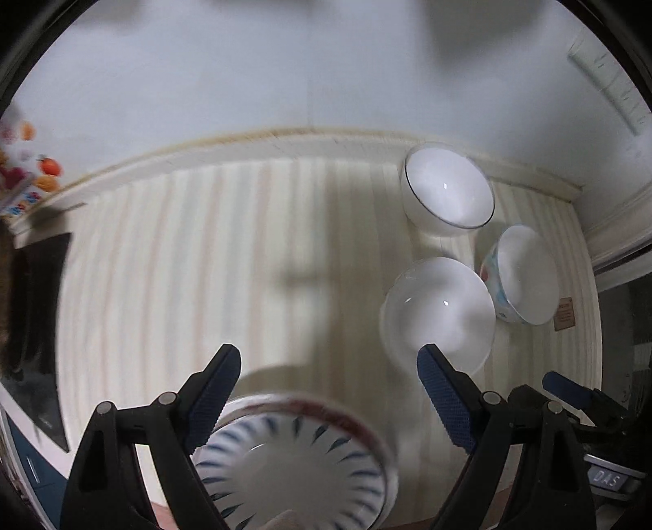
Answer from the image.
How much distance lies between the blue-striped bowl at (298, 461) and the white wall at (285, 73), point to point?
0.374 m
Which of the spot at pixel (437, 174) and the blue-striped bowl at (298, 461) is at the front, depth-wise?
the blue-striped bowl at (298, 461)
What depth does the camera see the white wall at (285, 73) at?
0.186 m
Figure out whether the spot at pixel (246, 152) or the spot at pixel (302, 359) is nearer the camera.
the spot at pixel (302, 359)
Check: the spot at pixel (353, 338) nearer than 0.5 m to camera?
yes
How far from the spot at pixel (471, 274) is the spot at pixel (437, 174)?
0.146 m
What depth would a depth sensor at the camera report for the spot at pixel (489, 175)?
0.307 m
